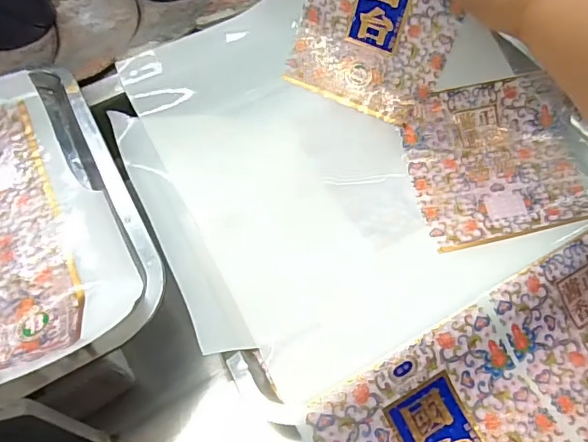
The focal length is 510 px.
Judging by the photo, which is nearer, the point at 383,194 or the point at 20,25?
the point at 383,194

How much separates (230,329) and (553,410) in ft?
0.682

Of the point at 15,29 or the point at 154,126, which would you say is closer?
the point at 154,126

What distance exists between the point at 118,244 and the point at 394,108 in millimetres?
242

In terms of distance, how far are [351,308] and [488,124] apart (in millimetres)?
201

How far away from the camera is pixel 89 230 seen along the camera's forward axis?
347 mm

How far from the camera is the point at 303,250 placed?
1.225 feet

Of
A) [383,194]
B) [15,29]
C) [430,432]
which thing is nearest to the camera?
[430,432]

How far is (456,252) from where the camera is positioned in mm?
358

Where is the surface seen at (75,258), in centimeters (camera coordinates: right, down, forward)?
(-13.6, 2.4, 33.9)

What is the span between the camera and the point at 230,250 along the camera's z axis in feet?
1.212

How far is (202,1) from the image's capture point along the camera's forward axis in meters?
0.507

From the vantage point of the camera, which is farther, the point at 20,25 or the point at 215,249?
the point at 20,25

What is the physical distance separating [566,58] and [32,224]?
359mm

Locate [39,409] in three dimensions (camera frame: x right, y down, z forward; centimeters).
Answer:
(-12.1, 9.1, 26.2)

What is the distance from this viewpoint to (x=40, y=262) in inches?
13.49

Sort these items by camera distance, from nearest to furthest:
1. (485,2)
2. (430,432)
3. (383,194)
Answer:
(430,432) → (485,2) → (383,194)

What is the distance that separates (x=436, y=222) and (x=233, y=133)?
181 mm

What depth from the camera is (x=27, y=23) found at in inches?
18.83

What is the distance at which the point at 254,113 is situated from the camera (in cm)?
43.6

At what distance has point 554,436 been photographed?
0.961 ft

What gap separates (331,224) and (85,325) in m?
0.176

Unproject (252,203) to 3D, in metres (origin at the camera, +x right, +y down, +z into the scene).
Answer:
(-0.030, -0.013, 0.394)
